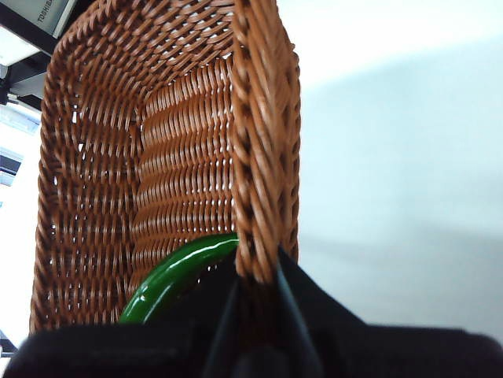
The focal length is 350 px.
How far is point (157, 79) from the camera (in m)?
0.257
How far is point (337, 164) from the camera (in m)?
0.335
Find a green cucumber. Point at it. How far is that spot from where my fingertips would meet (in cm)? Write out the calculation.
Where the fingertips would meet: at (257, 256), depth ≈ 13.4 cm
Green cucumber: at (177, 276), depth ≈ 17.1 cm
Ahead = object depth - fingertip depth = 17.1 - 13.4 = 3.7 cm
Right of the fingertips ≈ -3.9 cm
Down from the fingertips ≈ 1.7 cm
Distance = √(ahead² + right² + down²) = √(3.7² + (-3.9)² + 1.7²) = 5.6 cm
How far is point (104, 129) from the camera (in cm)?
26.1
